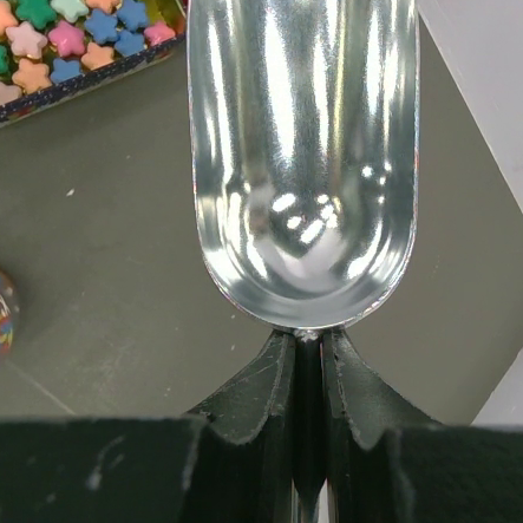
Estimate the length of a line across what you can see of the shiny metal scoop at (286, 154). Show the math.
Real size ~ 6.7 cm
Opposite edges: (194, 154), (416, 154)
Size in the image = 416 - 194 = 222 px
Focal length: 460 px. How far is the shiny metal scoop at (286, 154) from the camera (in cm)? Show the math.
Depth = focal length * real size / size in the image = 460 * 6.7 / 222 = 13.9 cm
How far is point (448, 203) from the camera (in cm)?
55.7
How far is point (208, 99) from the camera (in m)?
0.14
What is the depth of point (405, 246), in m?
0.14
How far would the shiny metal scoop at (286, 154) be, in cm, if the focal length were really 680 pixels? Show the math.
Depth = focal length * real size / size in the image = 680 * 6.7 / 222 = 20.5 cm
